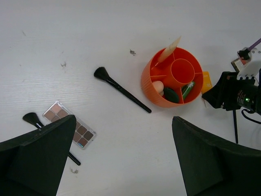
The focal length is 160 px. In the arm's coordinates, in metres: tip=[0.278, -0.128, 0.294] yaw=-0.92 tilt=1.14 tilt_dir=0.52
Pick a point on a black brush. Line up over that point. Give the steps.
Black brush: at (122, 90)
Where the gripper would land: (99, 131)
Gap right in the picture ≈ 0.056 m
Gap up in the picture ≈ 0.112 m
Picture right, in the arm's axes = (cos(yaw), sin(yaw)) = (cos(-0.92), sin(-0.92)) = (0.606, -0.796)
Picture up, in the arm's axes = (-sin(yaw), cos(yaw)) = (0.796, 0.606)
Move = gap right * picture right + gap up * picture up = 0.056 * (0.606, -0.796) + 0.112 * (0.796, 0.606) = (0.123, 0.023) m
New position = tip + move = (0.278, -0.128) + (0.123, 0.023) = (0.401, -0.105) m
Length of the move = sqrt(0.123^2 + 0.023^2) = 0.125 m
Lined up to begin with (within 0.02 m)? 0.125 >= 0.02, so no
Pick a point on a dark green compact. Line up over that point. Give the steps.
Dark green compact: at (171, 95)
Where the gripper would land: (99, 131)
Gap right in the picture ≈ 0.161 m
Gap up in the picture ≈ 0.085 m
Picture right, in the arm's axes = (cos(yaw), sin(yaw)) = (cos(-0.92), sin(-0.92)) = (0.606, -0.796)
Picture up, in the arm's axes = (-sin(yaw), cos(yaw)) = (0.796, 0.606)
Move = gap right * picture right + gap up * picture up = 0.161 * (0.606, -0.796) + 0.085 * (0.796, 0.606) = (0.165, -0.077) m
New position = tip + move = (0.278, -0.128) + (0.165, -0.077) = (0.443, -0.205) m
Length of the move = sqrt(0.165^2 + (-0.077)^2) = 0.182 m
Lined up to begin with (within 0.02 m)? 0.182 >= 0.02, so no
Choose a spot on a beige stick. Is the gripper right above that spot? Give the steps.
Beige stick: at (169, 49)
Where the gripper would land: (99, 131)
Gap right in the picture ≈ 0.140 m
Gap up in the picture ≈ 0.181 m
Picture right, in the arm's axes = (cos(yaw), sin(yaw)) = (cos(-0.92), sin(-0.92)) = (0.606, -0.796)
Picture up, in the arm's axes = (-sin(yaw), cos(yaw)) = (0.796, 0.606)
Move = gap right * picture right + gap up * picture up = 0.140 * (0.606, -0.796) + 0.181 * (0.796, 0.606) = (0.229, -0.002) m
New position = tip + move = (0.278, -0.128) + (0.229, -0.002) = (0.507, -0.130) m
Length of the move = sqrt(0.229^2 + (-0.002)^2) = 0.229 m
Lined up (within 0.02 m)? 0.229 >= 0.02, so no
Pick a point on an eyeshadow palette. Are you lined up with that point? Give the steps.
Eyeshadow palette: at (82, 130)
Where the gripper would land: (99, 131)
Gap right in the picture ≈ -0.043 m
Gap up in the picture ≈ 0.004 m
Picture right, in the arm's axes = (cos(yaw), sin(yaw)) = (cos(-0.92), sin(-0.92)) = (0.606, -0.796)
Picture up, in the arm's axes = (-sin(yaw), cos(yaw)) = (0.796, 0.606)
Move = gap right * picture right + gap up * picture up = -0.043 * (0.606, -0.796) + 0.004 * (0.796, 0.606) = (-0.023, 0.037) m
New position = tip + move = (0.278, -0.128) + (-0.023, 0.037) = (0.255, -0.091) m
Length of the move = sqrt((-0.023)^2 + 0.037^2) = 0.044 m
Lined up (within 0.02 m)? 0.044 >= 0.02, so no
